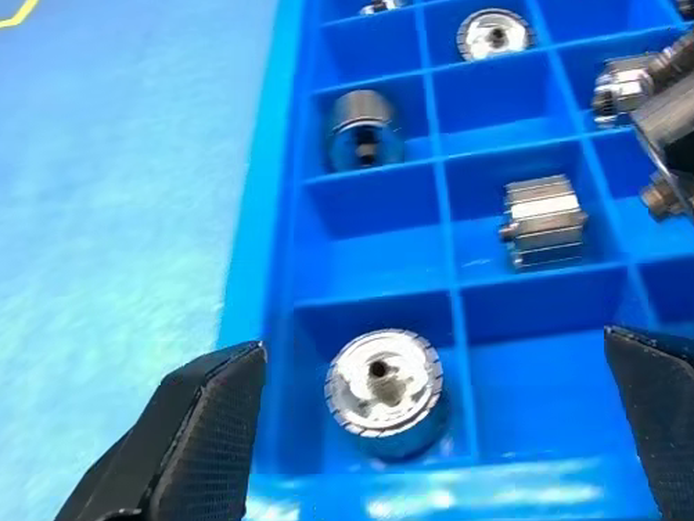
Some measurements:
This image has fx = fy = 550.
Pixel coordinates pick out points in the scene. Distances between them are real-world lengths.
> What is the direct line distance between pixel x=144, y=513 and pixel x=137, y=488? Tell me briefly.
The Euclidean distance from pixel x=144, y=513 to pixel x=137, y=488 measures 0.3 centimetres.
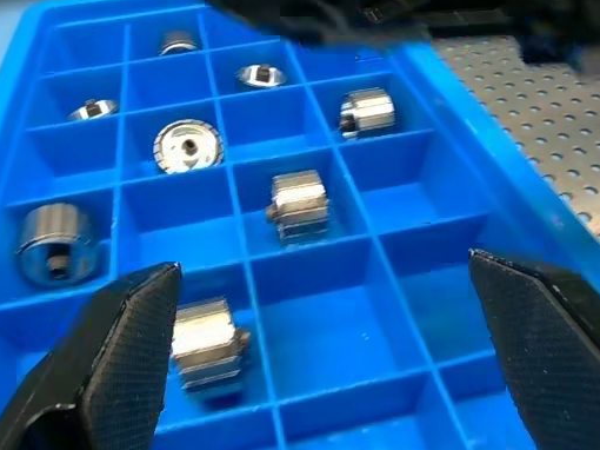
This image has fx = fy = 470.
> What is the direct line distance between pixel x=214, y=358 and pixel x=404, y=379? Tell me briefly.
The Euclidean distance from pixel x=214, y=358 to pixel x=404, y=379 measures 6.4 centimetres.
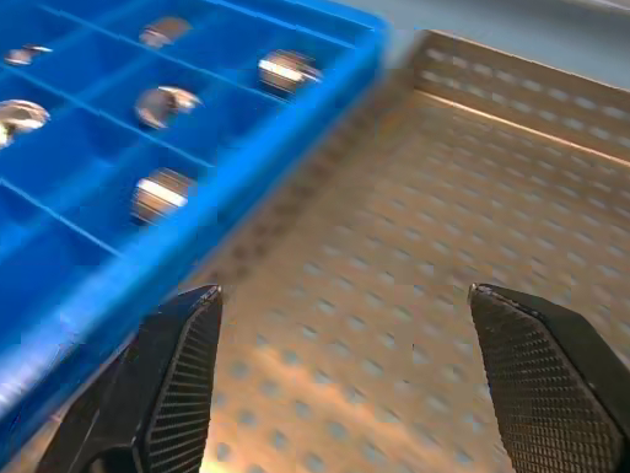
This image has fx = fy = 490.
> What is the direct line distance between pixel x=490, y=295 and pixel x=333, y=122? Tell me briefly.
The Euclidean distance from pixel x=490, y=295 to pixel x=333, y=122 measures 22.4 centimetres.
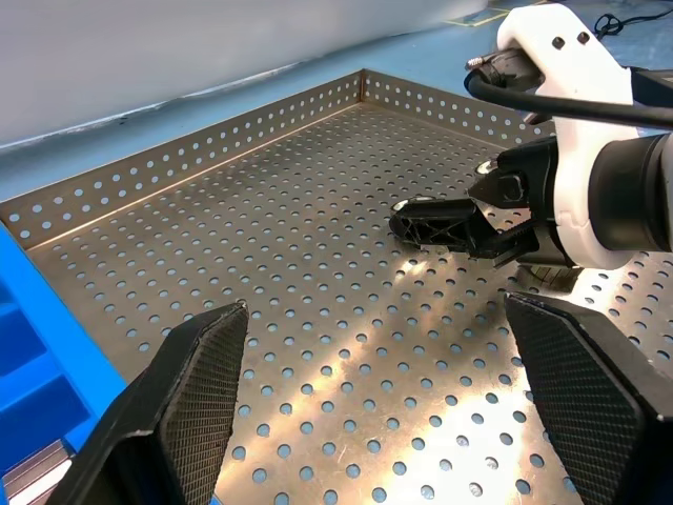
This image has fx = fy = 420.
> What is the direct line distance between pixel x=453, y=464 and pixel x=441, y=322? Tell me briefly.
The Euclidean distance from pixel x=453, y=464 to pixel x=441, y=322 measures 8.6 centimetres.
